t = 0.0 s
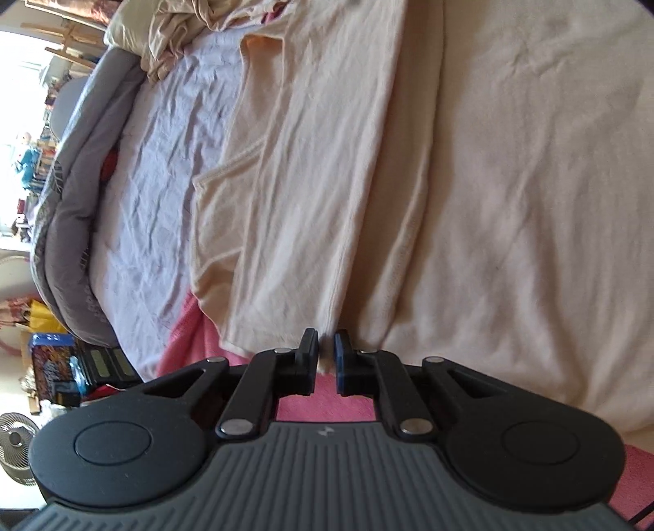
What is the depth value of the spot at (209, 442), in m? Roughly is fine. 0.05 meters
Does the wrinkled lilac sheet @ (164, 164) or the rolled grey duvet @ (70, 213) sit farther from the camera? the rolled grey duvet
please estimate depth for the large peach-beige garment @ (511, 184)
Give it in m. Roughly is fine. 0.13 meters
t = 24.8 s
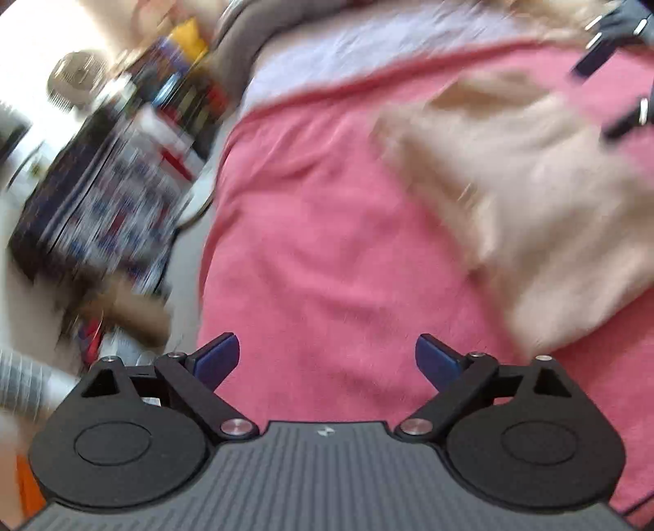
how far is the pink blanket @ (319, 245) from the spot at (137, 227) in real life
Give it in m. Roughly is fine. 1.15 meters
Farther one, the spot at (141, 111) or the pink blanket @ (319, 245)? the spot at (141, 111)
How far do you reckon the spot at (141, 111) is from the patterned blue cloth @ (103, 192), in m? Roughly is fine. 0.52 meters
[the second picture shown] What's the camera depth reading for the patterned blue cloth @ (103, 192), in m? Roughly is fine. 0.91 meters
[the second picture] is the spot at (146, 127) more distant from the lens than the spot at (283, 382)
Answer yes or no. yes
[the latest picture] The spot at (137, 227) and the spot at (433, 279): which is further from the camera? the spot at (137, 227)
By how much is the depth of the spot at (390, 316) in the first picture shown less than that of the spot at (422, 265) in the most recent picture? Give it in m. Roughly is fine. 0.04 meters
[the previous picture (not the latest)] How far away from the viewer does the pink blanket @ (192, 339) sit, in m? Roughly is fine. 0.26 meters
